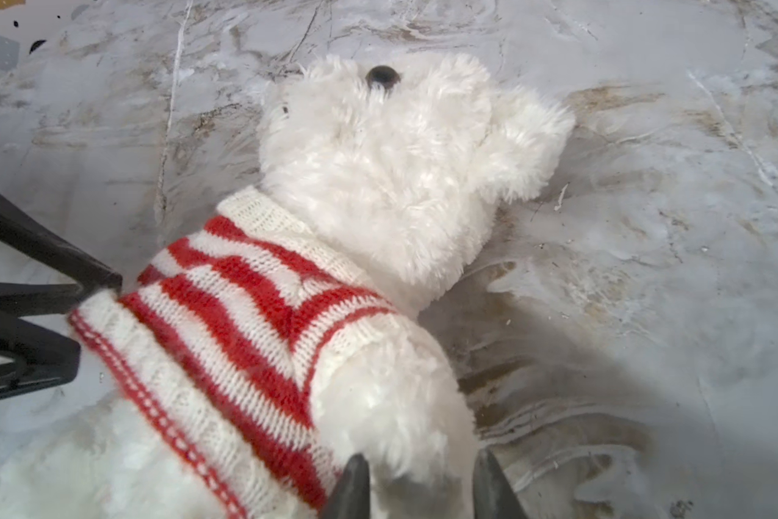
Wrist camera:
(1) the red-and-white striped sweater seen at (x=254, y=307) less than 20 centimeters from the end effector fingertips
Solution: yes
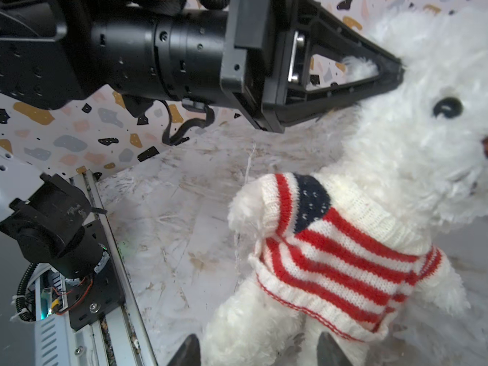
(2) the teddy bear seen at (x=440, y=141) less than 30 centimeters from the end effector fingertips
Solution: yes
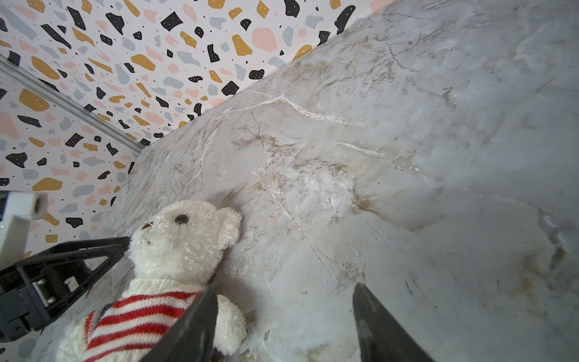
(3) the red-and-white striped sweater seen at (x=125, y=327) less than 10 centimeters from the end effector fingertips
Solution: no
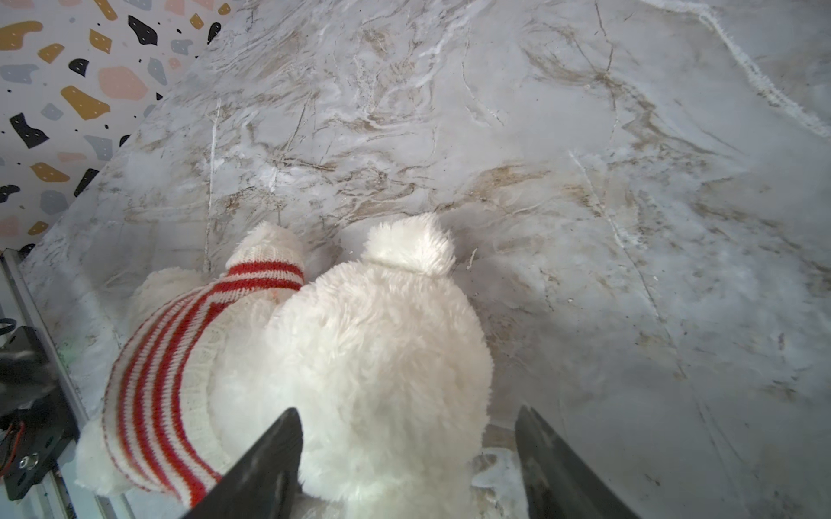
(4) the teddy bear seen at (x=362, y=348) less than 7 centimeters from the end effector fingertips
Solution: yes
